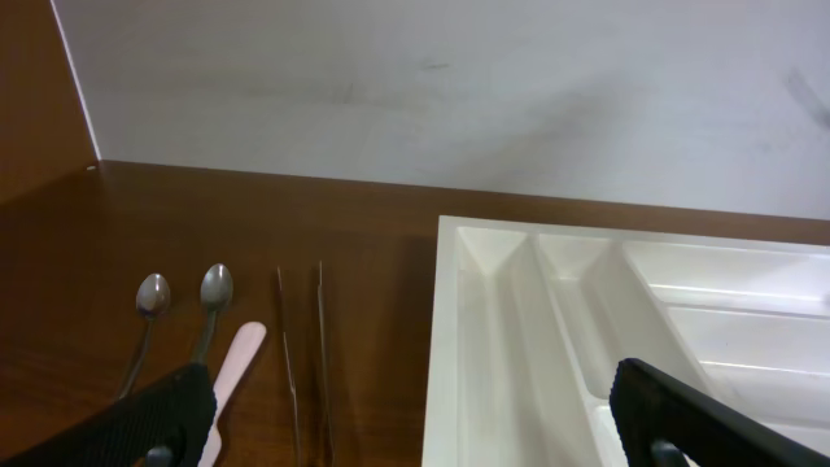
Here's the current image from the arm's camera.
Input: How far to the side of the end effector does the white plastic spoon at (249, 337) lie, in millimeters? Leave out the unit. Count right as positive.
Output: -133
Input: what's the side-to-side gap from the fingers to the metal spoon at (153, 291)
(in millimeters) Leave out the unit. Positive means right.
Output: -228
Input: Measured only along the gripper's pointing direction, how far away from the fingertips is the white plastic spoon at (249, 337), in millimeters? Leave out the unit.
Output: 192
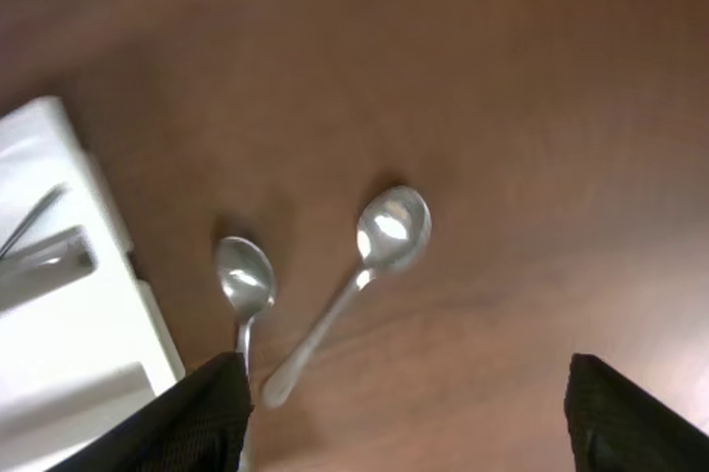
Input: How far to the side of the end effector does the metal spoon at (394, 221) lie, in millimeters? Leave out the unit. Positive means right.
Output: -6
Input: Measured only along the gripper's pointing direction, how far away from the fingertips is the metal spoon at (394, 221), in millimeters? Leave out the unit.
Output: 223
